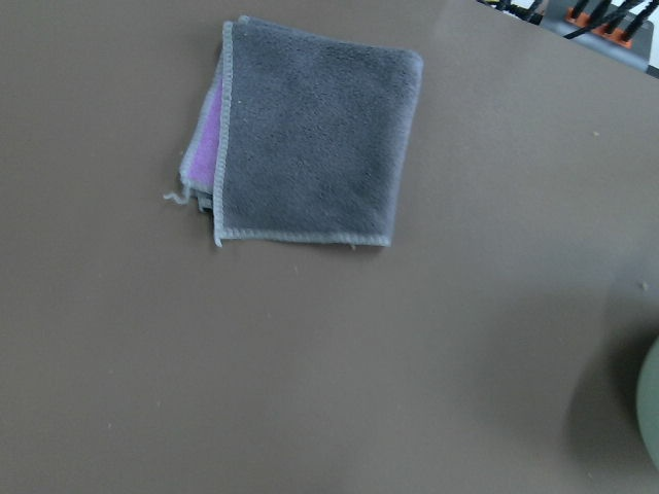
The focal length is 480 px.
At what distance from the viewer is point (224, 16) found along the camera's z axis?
29.9 centimetres

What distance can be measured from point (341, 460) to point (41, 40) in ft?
1.03

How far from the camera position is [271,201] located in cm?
28.1

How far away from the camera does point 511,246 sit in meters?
0.29

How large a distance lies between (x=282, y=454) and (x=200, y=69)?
0.24m

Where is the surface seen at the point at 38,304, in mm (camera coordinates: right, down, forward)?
(-173, 35, 281)

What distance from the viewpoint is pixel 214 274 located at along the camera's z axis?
0.28m

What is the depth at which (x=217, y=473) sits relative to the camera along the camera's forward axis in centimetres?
27.4

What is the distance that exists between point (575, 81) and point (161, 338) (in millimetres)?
300

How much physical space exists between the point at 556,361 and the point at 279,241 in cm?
18.0

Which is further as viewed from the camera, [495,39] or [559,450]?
[495,39]

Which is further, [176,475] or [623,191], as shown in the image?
[623,191]

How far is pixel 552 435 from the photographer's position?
0.28 m

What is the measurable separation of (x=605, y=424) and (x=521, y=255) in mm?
110

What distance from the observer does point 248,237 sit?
11.06 inches

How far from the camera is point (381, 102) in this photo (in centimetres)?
28.6

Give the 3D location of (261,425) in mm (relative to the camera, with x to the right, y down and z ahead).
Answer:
(-41, 105, 277)

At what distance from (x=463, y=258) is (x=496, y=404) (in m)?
0.09

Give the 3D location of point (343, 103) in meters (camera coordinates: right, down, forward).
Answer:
(0.008, -0.086, 0.286)

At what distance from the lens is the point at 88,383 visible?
27.7 centimetres
